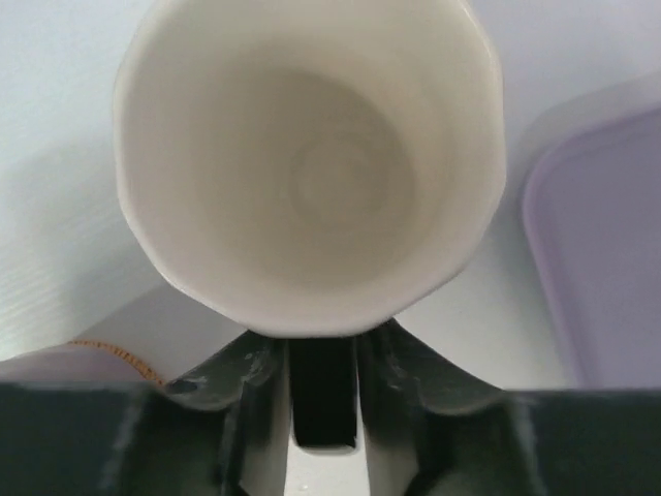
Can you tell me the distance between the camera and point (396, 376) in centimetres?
8.1

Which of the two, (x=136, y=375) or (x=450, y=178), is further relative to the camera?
(x=136, y=375)

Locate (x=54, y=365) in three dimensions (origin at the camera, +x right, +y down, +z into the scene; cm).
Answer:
(-10.7, 4.5, 17.1)

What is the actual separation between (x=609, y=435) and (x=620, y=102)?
0.201 meters

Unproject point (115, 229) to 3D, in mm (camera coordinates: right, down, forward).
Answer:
(-102, -9, 211)

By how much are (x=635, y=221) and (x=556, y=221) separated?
3.3cm

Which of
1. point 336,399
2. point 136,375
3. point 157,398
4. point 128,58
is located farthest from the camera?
point 136,375

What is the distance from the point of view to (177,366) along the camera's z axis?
0.210m

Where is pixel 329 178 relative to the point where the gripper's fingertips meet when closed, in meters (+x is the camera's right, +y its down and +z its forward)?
(0.000, -0.041, 0.007)

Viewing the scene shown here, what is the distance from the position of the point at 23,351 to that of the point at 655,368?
0.292 metres

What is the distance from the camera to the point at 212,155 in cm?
11.5

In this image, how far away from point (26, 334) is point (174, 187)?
0.171m

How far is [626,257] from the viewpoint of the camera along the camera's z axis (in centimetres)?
18.7

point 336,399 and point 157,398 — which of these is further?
point 336,399

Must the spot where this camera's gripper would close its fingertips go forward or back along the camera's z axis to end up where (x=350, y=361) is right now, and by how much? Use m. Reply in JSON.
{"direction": "back", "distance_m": 0.041}

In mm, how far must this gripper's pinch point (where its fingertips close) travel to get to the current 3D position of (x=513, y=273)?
93

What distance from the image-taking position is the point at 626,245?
187 millimetres

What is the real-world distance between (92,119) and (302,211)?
125mm

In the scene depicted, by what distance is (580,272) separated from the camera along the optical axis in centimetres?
19.0

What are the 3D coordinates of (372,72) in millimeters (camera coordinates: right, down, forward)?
(10, -44, 112)

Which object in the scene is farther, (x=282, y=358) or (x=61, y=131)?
(x=61, y=131)

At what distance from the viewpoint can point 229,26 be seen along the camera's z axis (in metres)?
0.094

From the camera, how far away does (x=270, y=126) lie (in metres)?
0.131

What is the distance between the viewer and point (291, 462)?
20.7 centimetres

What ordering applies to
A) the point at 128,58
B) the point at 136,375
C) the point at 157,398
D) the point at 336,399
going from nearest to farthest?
the point at 157,398, the point at 128,58, the point at 336,399, the point at 136,375

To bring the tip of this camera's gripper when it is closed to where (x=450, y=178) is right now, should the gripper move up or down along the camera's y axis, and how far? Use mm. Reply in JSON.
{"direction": "up", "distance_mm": 33}

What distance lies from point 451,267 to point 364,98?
63 mm
